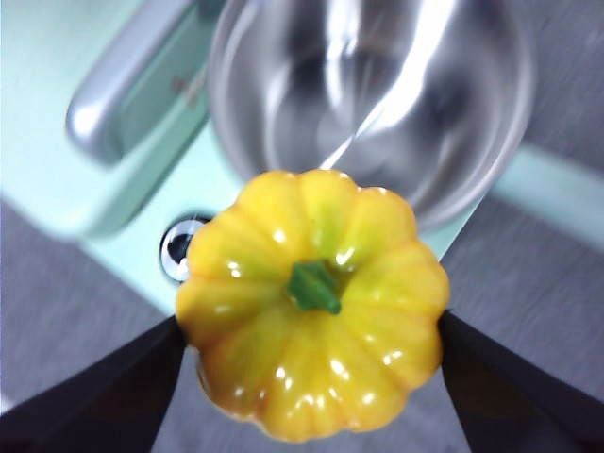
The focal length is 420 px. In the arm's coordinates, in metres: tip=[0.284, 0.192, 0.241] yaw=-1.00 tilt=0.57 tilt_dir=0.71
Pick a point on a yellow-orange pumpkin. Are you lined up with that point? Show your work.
Yellow-orange pumpkin: pixel (311, 302)
Where the gripper would land: (312, 327)
Gap right in the image ≈ 0.001 m
Gap up in the image ≈ 0.007 m
Image right, in the arm's axes = (cos(yaw), sin(yaw)) = (cos(-1.00), sin(-1.00)) = (0.540, -0.841)
Image up, in the arm's axes = (-sin(yaw), cos(yaw)) = (0.841, 0.540)
Move = gap right × image right + gap up × image up = 0.001 × (0.540, -0.841) + 0.007 × (0.841, 0.540) = (0.006, 0.003) m
Target = tip + move = (0.284, 0.192) + (0.006, 0.003) = (0.290, 0.195) m
Length of the move = √(0.006² + 0.003²) = 0.007 m
Lined up (within 0.02 m)? 0.007 < 0.02, so yes
